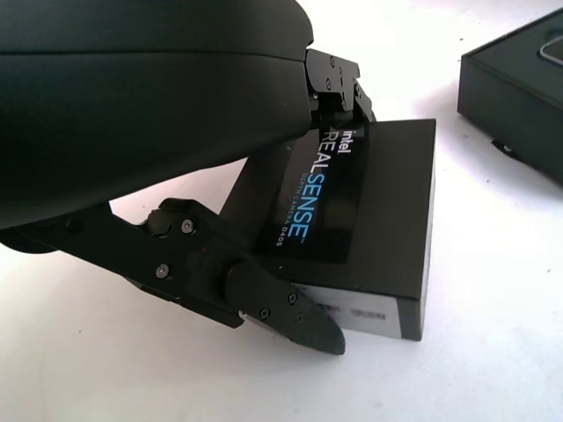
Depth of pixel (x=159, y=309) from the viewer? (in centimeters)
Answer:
19.5
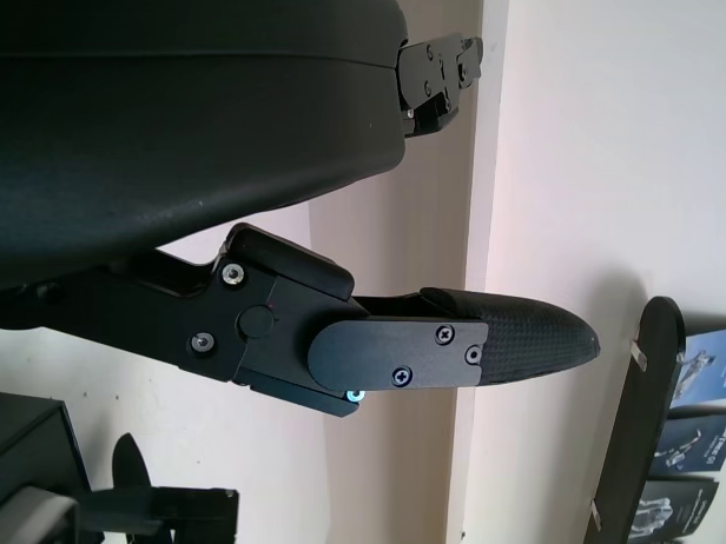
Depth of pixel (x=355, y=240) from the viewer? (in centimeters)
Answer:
72.5
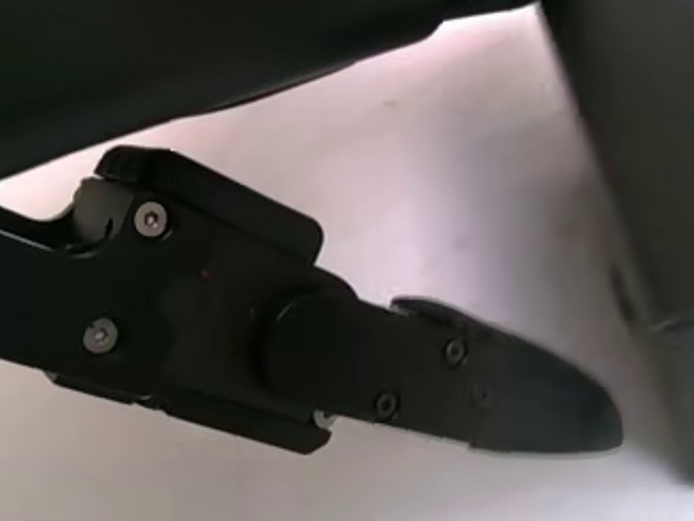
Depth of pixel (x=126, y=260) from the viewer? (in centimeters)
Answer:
8.8
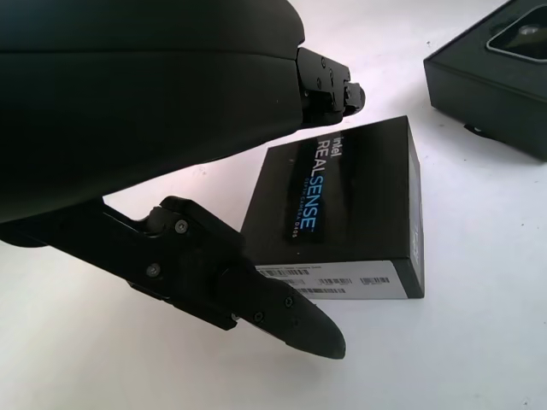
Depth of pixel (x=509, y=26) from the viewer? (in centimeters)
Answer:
20.6
